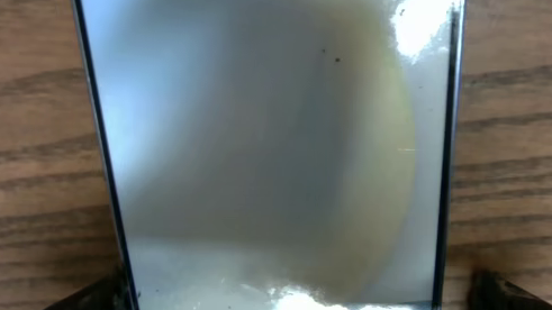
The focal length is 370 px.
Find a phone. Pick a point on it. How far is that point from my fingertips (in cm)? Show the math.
Where the fingertips would meet: pixel (304, 292), depth ≈ 9.5 cm
Phone: pixel (273, 65), depth ≈ 7.8 cm
Forward = object depth - fingertip depth = 7.8 - 9.5 = -1.7 cm
Right of the fingertips ≈ -0.6 cm
Down from the fingertips ≈ -5.5 cm
Straight-line distance = sqrt(forward^2 + right^2 + down^2) = sqrt((-1.7)^2 + (-0.6)^2 + (-5.5)^2) = 5.8 cm
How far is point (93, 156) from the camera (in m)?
0.09
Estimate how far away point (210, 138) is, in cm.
8.3
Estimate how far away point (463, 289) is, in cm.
9.5
